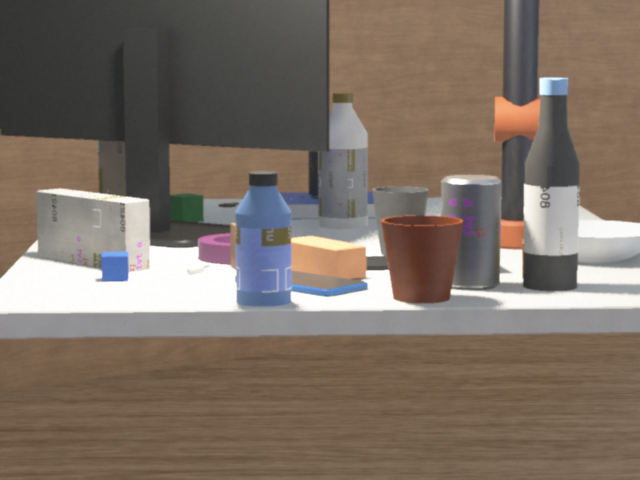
Q: Is the monitor at pixel column 167, row 83 or the block at pixel column 329, row 257 the nearer one?
A: block
Q: Note to self: check how much farther the surface at column 172, row 391 is from the camera than the surface at column 549, row 452. In metres, please. No need to be exact.
A: 0.7
Q: Please estimate how far the cube at pixel column 187, row 207 lies from the surface at column 126, row 281. In metres, please. No need to be exact.
A: 0.5
